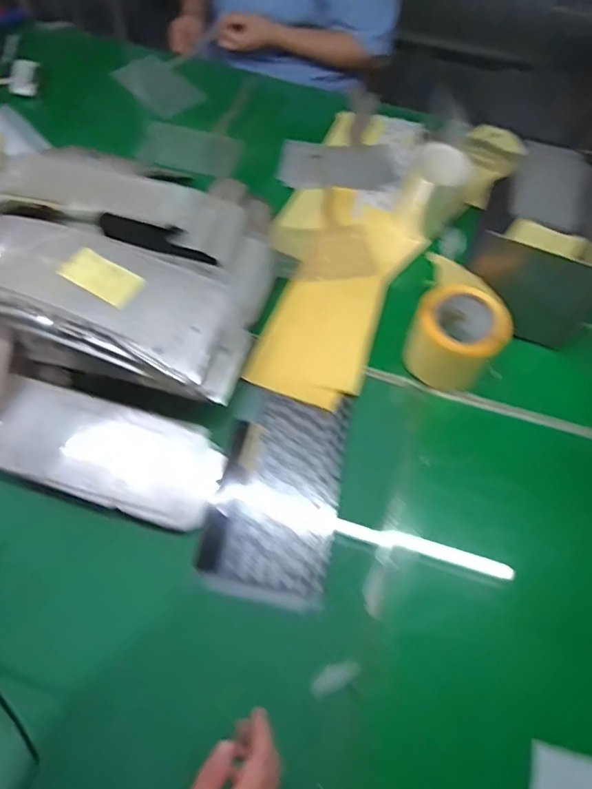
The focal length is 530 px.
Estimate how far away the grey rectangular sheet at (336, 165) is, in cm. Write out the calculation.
Endpoints: (278, 165), (397, 170)
Actual size: about 21.8 cm
Size in pixels = sqrt((397 - 278)^2 + (170 - 165)^2) = 119 px
Distance from the camera = focal length * actual size / size in pixels = 530 * 21.8 / 119 = 97.1 cm
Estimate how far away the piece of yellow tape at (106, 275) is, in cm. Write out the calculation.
Endpoints: (68, 258), (135, 296)
Actual size: about 9.0 cm
Size in pixels = sqrt((135 - 68)^2 + (296 - 258)^2) = 77 px
Distance from the camera = focal length * actual size / size in pixels = 530 * 9.0 / 77 = 61.9 cm
